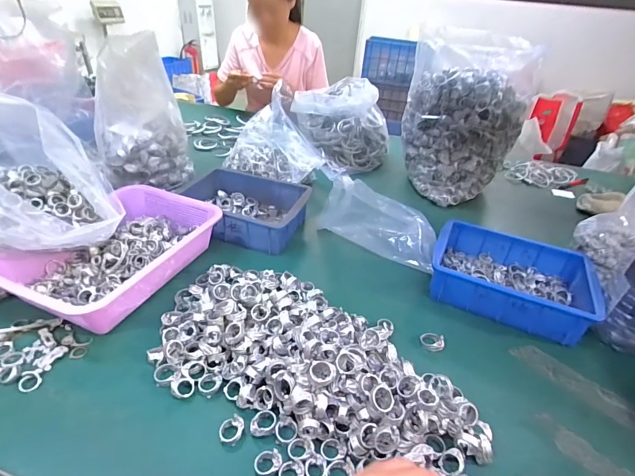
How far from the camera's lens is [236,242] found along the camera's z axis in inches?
27.44

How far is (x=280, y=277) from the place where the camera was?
59.9 cm

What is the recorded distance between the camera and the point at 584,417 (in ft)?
1.484

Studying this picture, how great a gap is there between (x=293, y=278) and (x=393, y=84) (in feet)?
7.569

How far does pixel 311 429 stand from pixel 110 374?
25.9cm

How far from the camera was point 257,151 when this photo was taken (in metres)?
0.836

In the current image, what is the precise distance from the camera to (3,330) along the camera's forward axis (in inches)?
19.04

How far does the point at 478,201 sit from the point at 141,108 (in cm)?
80.5

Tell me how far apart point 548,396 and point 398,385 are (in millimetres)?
216

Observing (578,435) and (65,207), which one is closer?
(578,435)

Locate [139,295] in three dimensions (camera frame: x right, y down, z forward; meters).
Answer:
(-0.268, 0.086, 0.540)

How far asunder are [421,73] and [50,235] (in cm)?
82.5

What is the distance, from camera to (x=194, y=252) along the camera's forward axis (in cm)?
63.9

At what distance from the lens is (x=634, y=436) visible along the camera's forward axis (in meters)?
0.438

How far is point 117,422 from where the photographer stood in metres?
0.406

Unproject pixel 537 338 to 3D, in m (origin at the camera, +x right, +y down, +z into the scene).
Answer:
(0.334, 0.154, 0.546)

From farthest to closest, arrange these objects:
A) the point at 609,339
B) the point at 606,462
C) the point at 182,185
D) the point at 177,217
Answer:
the point at 182,185, the point at 177,217, the point at 609,339, the point at 606,462

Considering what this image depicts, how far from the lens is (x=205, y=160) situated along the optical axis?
1.027 meters

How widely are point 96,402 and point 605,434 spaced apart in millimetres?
611

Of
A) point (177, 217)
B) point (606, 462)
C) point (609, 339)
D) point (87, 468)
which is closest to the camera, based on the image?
point (87, 468)

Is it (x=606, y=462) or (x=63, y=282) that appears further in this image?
(x=63, y=282)

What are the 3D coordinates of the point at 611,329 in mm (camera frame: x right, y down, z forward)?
(447, 139, 545)

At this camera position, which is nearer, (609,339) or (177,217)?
(609,339)
